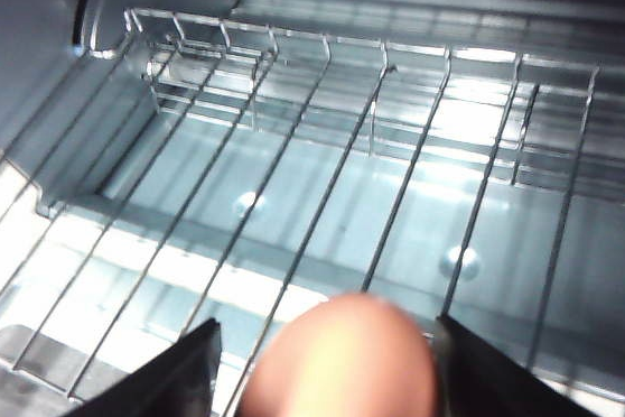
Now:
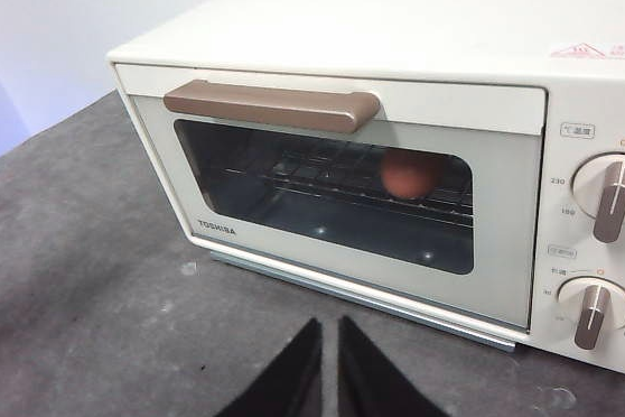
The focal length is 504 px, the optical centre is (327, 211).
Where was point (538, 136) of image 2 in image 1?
out of view
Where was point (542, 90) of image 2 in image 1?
out of view
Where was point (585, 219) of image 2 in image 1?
out of view
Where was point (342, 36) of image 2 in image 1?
out of view
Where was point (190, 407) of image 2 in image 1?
out of view
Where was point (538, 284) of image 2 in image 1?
out of view
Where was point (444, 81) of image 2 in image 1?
out of view
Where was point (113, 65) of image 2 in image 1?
out of view
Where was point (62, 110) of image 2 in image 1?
out of view
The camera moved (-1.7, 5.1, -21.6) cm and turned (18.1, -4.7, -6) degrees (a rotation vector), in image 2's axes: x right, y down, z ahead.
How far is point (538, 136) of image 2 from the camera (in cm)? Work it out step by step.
Match in image 1: out of view, so can't triangulate
Estimated depth ≈ 23.0 cm
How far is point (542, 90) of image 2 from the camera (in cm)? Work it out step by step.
Match in image 1: out of view, so can't triangulate
Estimated depth ≈ 21.6 cm
